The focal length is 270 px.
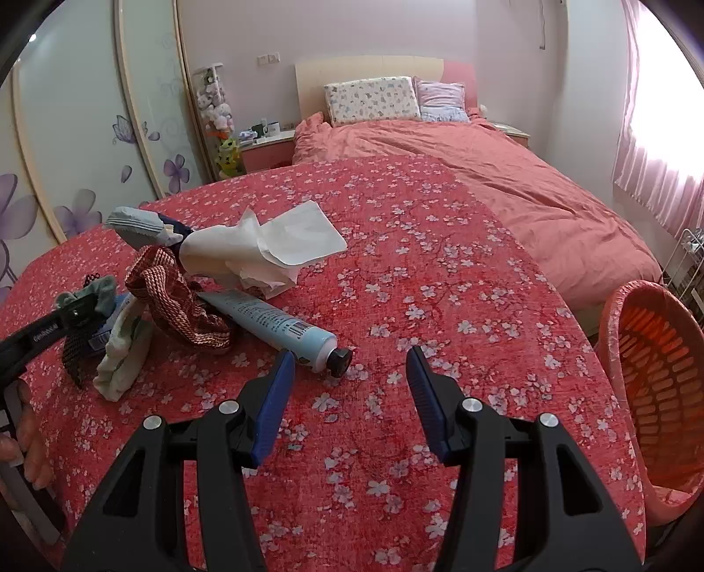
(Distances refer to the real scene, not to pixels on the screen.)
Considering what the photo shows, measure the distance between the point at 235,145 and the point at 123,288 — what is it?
1.907 meters

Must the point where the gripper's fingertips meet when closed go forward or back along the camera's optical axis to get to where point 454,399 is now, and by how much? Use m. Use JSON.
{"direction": "back", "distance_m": 0.050}

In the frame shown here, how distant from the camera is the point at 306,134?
1.437m

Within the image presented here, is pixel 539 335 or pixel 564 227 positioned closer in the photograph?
pixel 539 335

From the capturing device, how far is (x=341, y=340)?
0.162 meters

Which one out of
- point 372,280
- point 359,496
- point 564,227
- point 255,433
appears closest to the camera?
point 255,433

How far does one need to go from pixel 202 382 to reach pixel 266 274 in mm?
80

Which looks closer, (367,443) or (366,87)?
(367,443)

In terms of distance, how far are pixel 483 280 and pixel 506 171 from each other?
3.627ft

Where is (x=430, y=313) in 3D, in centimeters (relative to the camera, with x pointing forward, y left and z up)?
(17.1, -5.1, -1.7)

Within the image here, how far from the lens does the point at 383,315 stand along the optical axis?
6.83 inches

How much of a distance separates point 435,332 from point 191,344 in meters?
0.145

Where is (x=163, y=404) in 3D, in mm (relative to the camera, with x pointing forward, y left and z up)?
(130, 120, -74)

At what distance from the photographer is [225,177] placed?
1.872 meters

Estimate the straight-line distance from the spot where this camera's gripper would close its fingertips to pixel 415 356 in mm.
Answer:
35

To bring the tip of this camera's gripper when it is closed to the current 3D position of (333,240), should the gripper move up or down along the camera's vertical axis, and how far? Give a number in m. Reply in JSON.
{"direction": "up", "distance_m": 0.064}

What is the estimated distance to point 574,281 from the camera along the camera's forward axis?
1.653ft

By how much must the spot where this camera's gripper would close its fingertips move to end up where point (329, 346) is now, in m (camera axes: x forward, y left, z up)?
(0.008, 0.013, 0.006)

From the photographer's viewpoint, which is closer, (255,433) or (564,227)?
(255,433)

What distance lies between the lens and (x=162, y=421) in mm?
61

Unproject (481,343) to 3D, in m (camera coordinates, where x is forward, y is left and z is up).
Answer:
(0.151, -0.079, -0.035)

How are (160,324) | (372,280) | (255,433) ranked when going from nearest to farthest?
(255,433)
(160,324)
(372,280)

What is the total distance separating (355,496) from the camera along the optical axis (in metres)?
0.098

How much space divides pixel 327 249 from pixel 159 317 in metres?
0.102

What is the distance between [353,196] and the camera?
0.294m

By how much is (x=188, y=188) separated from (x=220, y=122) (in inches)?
21.45

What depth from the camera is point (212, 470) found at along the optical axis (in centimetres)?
4.8
